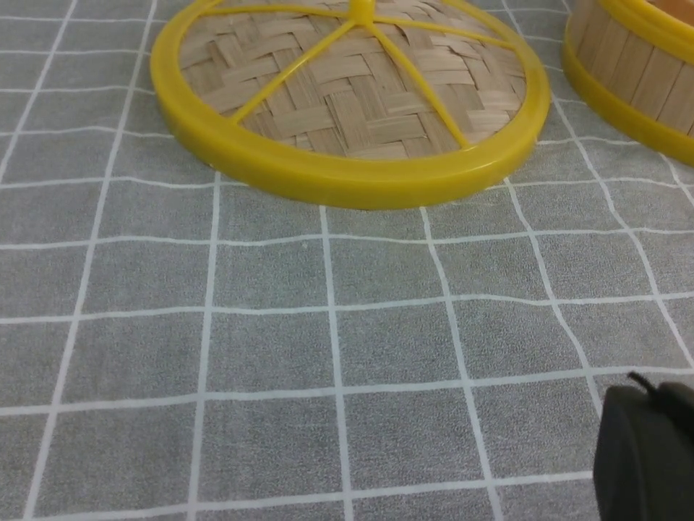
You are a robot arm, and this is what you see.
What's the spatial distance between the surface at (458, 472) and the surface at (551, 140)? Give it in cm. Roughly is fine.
about 22 cm
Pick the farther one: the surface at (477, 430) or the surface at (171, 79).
the surface at (171, 79)
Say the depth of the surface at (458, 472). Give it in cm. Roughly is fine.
about 21 cm
